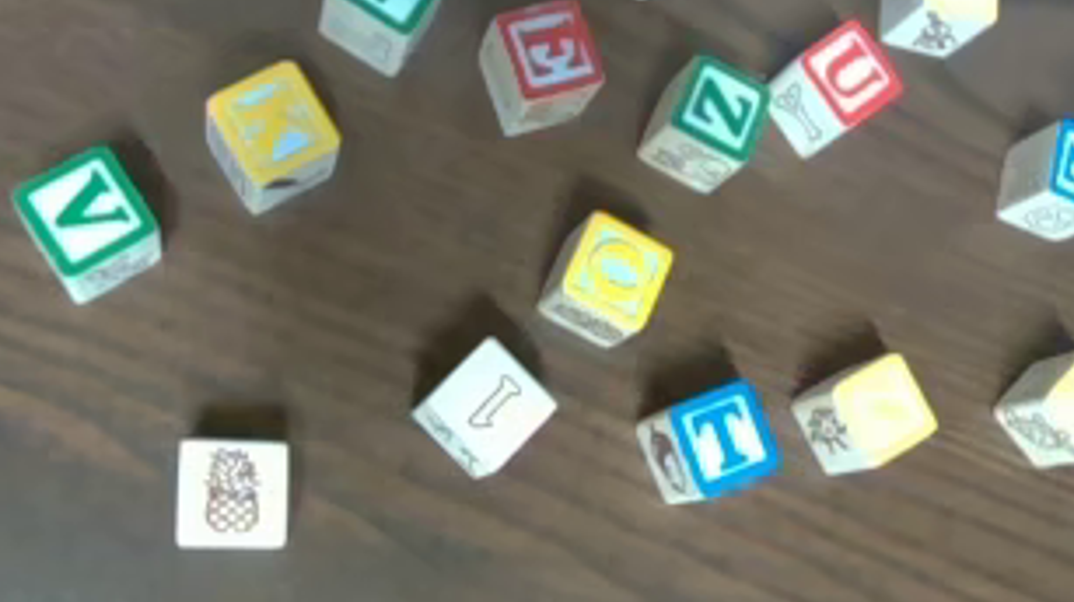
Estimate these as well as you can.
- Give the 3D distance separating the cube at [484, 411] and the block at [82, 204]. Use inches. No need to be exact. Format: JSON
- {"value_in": 5}
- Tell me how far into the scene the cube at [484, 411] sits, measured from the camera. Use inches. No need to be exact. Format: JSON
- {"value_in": 14}
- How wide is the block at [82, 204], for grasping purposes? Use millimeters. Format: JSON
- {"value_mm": 30}
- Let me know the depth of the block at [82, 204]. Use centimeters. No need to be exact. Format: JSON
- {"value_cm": 32}
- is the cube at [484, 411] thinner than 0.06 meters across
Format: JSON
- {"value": true}
